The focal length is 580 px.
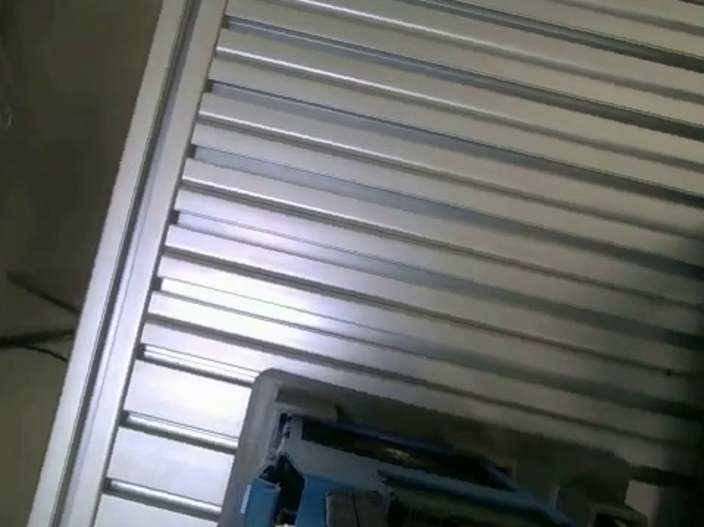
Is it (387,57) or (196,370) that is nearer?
(196,370)

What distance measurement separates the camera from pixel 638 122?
349 millimetres

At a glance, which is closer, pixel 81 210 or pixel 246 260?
pixel 246 260

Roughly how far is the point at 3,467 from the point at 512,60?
1.225m

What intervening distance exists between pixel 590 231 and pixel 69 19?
121.8 cm

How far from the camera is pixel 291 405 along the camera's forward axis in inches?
11.14

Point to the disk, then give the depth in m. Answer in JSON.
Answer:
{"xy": [426, 476], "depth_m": 0.218}

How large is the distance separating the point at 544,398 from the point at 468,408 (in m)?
0.044

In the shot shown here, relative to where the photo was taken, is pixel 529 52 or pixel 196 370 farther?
pixel 529 52

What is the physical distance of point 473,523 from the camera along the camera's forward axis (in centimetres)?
17.8

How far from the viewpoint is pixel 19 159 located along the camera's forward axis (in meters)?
1.145

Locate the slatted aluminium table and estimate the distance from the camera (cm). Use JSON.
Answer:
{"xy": [457, 191], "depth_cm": 33.9}

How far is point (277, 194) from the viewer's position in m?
0.334

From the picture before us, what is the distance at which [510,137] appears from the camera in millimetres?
344

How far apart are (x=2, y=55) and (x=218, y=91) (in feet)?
3.259

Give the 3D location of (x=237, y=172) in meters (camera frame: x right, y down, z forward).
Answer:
(-0.067, -0.053, 0.335)

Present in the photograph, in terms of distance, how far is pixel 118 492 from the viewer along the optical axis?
318mm

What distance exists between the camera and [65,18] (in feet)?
3.885

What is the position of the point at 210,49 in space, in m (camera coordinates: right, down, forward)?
(-0.083, -0.127, 0.340)
